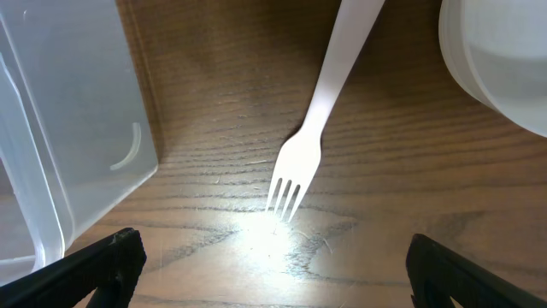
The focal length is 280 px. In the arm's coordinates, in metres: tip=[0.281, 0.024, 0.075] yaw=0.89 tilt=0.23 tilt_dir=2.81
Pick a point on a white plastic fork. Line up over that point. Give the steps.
White plastic fork: pixel (297, 163)
Where the gripper would land: (282, 179)
Gap right in the picture ≈ 0.009 m
Gap up in the picture ≈ 0.011 m
Picture right, in the arm's axes = (cos(yaw), sin(yaw)) = (cos(0.89), sin(0.89)) = (0.629, 0.777)
Picture up, in the arm's axes = (-sin(yaw), cos(yaw)) = (-0.777, 0.629)
Move = gap right × picture right + gap up × picture up = 0.009 × (0.629, 0.777) + 0.011 × (-0.777, 0.629) = (-0.003, 0.014) m
Target = tip + move = (0.281, 0.024) + (-0.003, 0.014) = (0.278, 0.038) m
Length of the move = √((-0.003)² + 0.014²) = 0.014 m
Lined up to begin with (within 0.02 m)? 0.014 < 0.02, so yes
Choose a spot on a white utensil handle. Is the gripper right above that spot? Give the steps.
White utensil handle: pixel (348, 28)
Where the gripper would land: (282, 179)
Gap right in the picture ≈ 0.035 m
Gap up in the picture ≈ 0.089 m
Picture right, in the arm's axes = (cos(yaw), sin(yaw)) = (cos(0.89), sin(0.89)) = (0.629, 0.777)
Picture up, in the arm's axes = (-sin(yaw), cos(yaw)) = (-0.777, 0.629)
Move = gap right × picture right + gap up × picture up = 0.035 × (0.629, 0.777) + 0.089 × (-0.777, 0.629) = (-0.047, 0.083) m
Target = tip + move = (0.281, 0.024) + (-0.047, 0.083) = (0.234, 0.107) m
Length of the move = √((-0.047)² + 0.083²) = 0.095 m
Lined up (within 0.02 m)? 0.095 ≥ 0.02, so no
